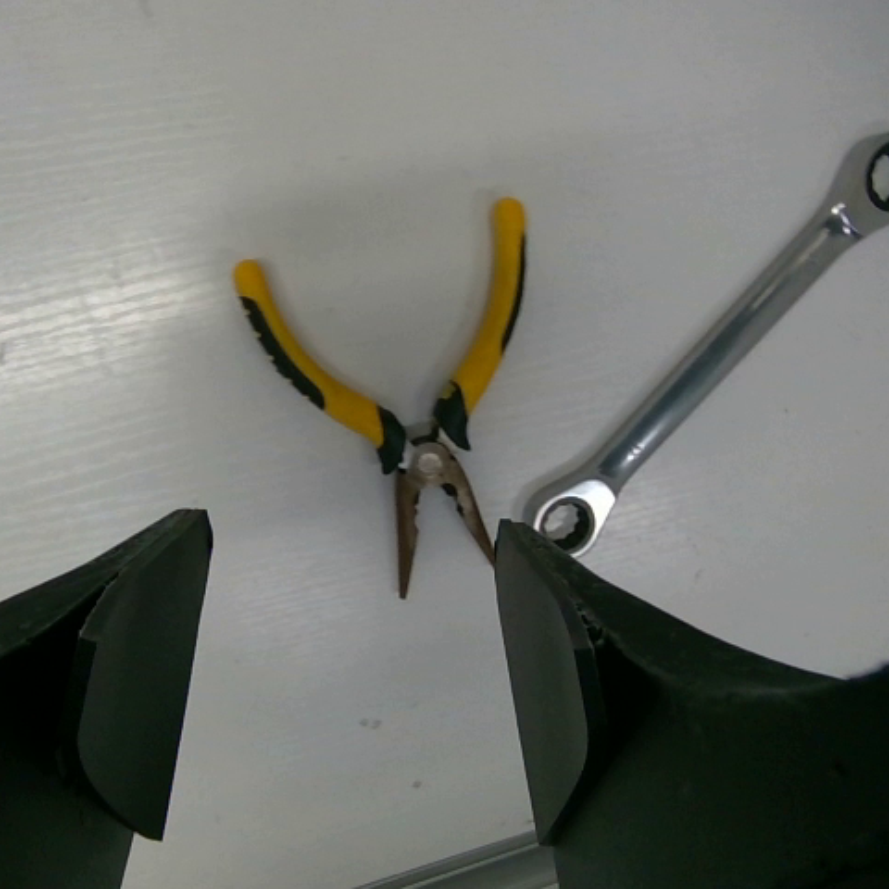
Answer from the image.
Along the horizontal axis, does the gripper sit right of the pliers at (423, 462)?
nope
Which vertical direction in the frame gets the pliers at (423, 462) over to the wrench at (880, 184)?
up
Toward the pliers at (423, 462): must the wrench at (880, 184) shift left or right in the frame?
left
